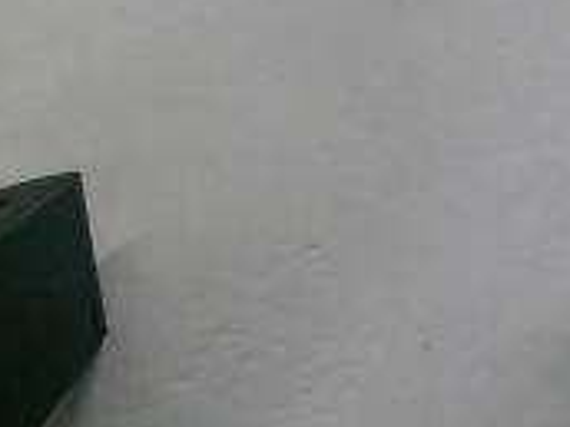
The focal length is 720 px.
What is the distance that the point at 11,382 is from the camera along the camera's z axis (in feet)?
0.245

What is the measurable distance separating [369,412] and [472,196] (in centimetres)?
3.4

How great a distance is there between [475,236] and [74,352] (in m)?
0.054

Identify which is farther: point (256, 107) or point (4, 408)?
point (256, 107)

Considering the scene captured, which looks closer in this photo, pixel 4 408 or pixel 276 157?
pixel 4 408

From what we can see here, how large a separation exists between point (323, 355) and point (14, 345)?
0.122ft

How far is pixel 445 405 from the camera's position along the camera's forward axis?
9.0 cm

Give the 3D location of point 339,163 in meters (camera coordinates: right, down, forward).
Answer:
(0.008, -0.007, 0.106)

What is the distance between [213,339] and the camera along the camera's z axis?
98mm

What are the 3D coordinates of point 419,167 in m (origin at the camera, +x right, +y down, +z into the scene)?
(0.020, -0.007, 0.104)

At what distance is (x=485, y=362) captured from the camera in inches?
3.61

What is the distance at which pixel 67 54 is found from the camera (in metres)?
0.120

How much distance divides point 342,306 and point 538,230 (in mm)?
30

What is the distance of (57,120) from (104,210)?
0.057ft

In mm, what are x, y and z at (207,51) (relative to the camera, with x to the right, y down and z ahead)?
(-12, -26, 117)

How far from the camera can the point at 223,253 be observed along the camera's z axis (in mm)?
103

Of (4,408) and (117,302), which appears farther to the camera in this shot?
(117,302)

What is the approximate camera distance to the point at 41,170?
11.2 centimetres

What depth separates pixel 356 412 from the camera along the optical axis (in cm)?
9.2

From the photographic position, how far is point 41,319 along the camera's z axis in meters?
0.079
